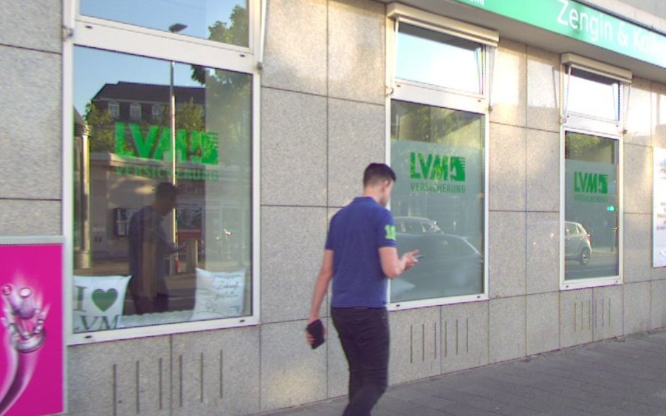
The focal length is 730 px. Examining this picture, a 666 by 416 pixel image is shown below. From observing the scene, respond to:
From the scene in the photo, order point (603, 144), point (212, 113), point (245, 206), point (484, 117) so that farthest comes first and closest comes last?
point (603, 144) > point (484, 117) > point (212, 113) > point (245, 206)

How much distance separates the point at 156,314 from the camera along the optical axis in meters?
5.46

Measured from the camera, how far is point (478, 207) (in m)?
7.46

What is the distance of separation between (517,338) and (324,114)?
3.31 metres

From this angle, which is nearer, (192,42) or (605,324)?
(192,42)

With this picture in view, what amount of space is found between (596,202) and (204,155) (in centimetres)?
569

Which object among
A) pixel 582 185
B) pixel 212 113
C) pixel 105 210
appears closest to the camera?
pixel 212 113

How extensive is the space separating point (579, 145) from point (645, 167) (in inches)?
34.6

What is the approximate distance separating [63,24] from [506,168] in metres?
4.61

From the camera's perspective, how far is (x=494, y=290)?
7393 mm

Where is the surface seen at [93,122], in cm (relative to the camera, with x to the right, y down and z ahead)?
(-412, -142, 1278)

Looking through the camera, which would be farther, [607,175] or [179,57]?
[607,175]

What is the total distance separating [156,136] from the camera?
5027 mm

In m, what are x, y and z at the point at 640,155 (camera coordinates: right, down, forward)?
(4.01, -0.66, 9.45)

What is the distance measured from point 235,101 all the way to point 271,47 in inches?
19.5

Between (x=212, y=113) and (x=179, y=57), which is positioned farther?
(x=212, y=113)

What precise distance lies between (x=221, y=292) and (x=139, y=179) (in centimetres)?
853

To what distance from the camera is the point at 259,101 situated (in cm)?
555

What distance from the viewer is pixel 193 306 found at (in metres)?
5.54

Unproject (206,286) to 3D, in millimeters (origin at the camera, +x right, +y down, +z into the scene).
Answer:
(-920, 549, 5369)

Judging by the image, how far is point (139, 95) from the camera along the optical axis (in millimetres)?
10896

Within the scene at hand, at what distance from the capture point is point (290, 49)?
574 centimetres

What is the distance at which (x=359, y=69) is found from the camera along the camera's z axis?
243 inches
